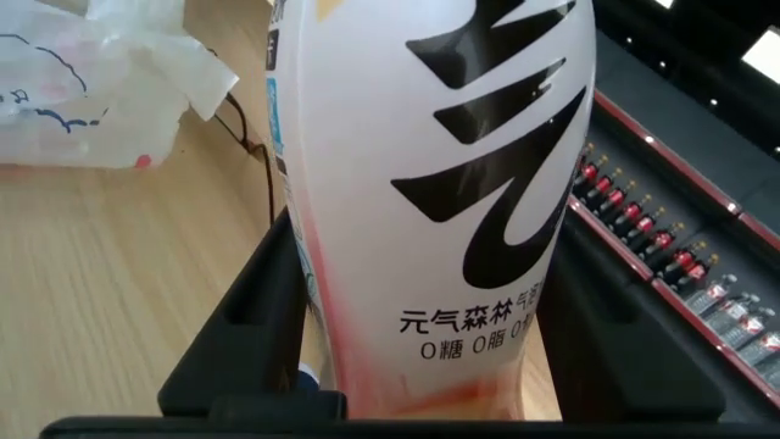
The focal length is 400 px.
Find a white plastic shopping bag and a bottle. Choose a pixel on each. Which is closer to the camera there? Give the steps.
White plastic shopping bag: at (106, 72), depth ≈ 24.7 cm
Bottle: at (708, 296), depth ≈ 153.7 cm
Depths: 24.7 < 153.7
Closer: white plastic shopping bag
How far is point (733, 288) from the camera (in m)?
1.513
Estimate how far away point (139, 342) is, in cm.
22.2
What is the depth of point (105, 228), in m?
0.262
